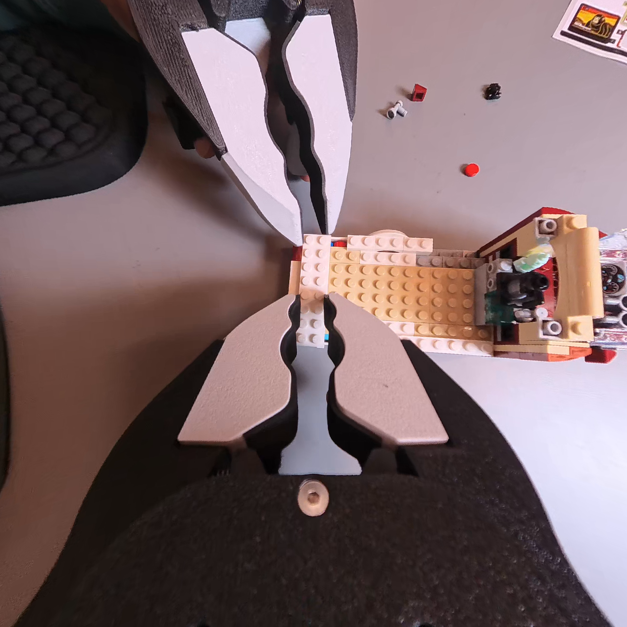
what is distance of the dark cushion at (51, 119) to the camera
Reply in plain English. That's 179 mm.
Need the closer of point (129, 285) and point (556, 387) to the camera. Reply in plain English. The closer one is point (556, 387).
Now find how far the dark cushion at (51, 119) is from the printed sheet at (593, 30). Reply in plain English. Looks like 378 mm.
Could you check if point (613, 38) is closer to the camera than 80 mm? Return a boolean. False
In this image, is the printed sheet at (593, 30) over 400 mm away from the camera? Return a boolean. False
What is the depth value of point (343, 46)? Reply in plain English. Roughly 122 mm from the viewpoint.
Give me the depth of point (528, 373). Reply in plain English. That's 157 mm.
